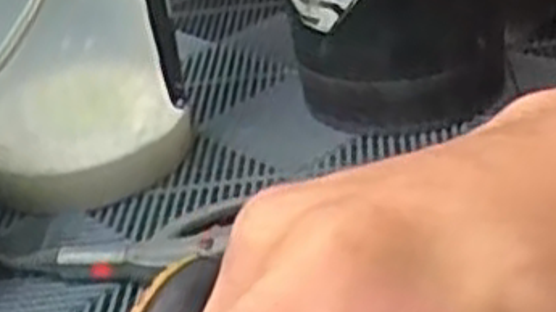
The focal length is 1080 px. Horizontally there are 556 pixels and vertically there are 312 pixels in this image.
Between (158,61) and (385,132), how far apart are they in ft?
0.916

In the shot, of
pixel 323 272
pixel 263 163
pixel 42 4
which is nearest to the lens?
pixel 323 272

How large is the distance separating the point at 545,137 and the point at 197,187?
1008 millimetres

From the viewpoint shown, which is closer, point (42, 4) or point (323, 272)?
point (323, 272)

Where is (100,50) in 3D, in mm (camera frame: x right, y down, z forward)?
(-184, -110, 1137)

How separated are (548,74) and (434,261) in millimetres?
1226

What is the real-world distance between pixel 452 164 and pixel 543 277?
3.1 cm

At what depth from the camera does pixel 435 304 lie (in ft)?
0.630

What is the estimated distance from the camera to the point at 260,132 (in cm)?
130.3

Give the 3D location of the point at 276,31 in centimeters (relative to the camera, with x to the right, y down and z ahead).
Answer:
(-0.2, -17.3, 149.5)

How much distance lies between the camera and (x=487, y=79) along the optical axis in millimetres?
1226

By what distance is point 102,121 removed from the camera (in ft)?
3.828

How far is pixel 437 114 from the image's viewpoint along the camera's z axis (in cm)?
125.7

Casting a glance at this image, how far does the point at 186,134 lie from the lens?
4.094ft

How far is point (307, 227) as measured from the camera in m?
0.199

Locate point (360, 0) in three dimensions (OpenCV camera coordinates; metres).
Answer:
(0.088, -0.166, 1.149)

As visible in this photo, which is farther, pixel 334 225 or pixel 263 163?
pixel 263 163

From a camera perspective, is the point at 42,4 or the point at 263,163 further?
the point at 263,163

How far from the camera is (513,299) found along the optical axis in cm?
19.6

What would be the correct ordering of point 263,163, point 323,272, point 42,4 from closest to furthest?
point 323,272
point 42,4
point 263,163

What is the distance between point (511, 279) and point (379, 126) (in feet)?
3.521

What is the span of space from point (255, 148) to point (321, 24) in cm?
18.1

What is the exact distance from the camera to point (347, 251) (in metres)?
0.191
